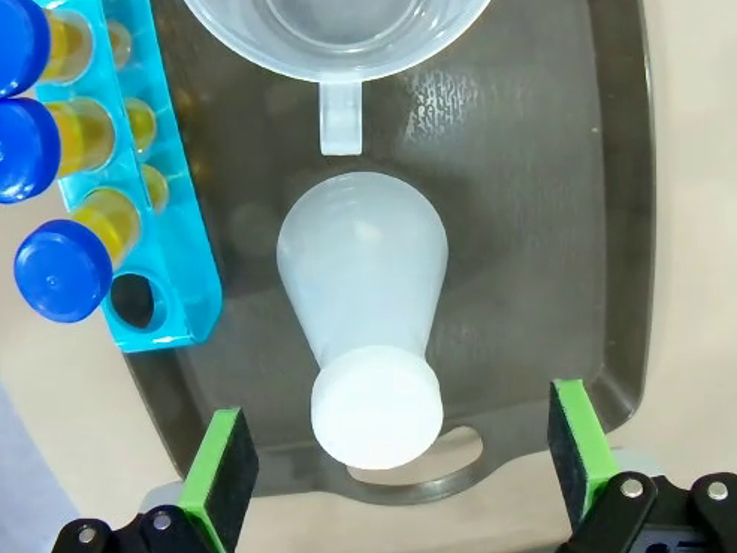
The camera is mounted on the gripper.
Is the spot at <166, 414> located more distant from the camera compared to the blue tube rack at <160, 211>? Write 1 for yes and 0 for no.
1
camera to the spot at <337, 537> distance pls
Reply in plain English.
Its depth is about 375 millimetres.
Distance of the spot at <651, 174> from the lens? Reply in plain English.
Around 241 millimetres.
